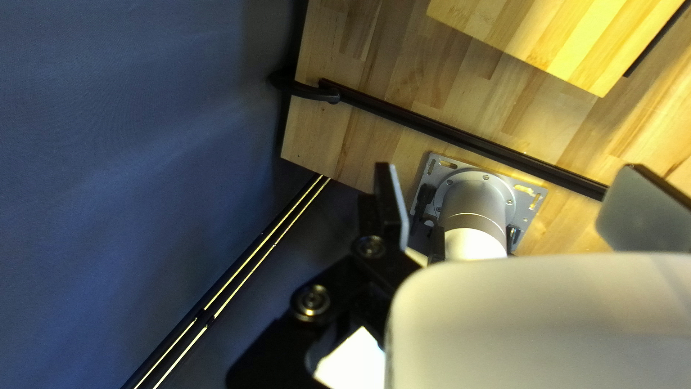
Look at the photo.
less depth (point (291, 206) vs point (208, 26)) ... point (208, 26)
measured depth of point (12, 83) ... 26.2 centimetres
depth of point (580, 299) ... 6.8 centimetres
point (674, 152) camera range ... 50.3 centimetres
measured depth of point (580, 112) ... 51.9 centimetres
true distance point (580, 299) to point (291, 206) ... 90.6 centimetres
